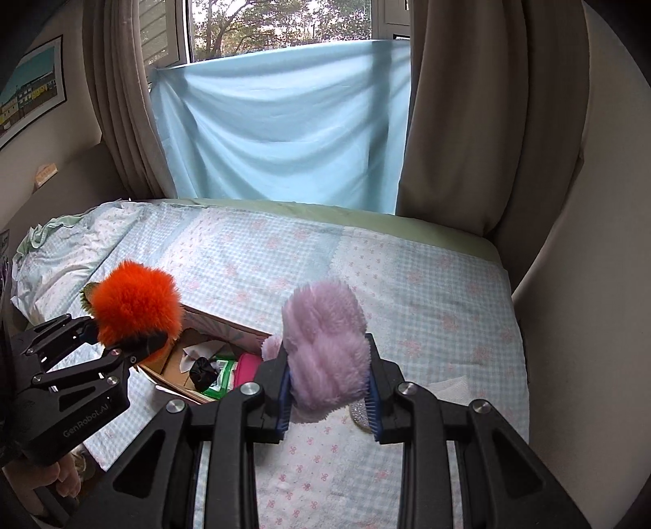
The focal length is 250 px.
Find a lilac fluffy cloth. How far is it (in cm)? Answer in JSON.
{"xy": [324, 322], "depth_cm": 9.6}
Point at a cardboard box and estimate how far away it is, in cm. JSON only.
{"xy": [199, 326], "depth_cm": 51.5}
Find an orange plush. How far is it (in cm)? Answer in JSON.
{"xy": [138, 300], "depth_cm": 12.3}
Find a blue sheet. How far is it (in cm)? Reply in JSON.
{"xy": [301, 123], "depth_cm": 85.6}
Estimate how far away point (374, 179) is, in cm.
97.2
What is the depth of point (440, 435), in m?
0.056
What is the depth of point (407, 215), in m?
0.855
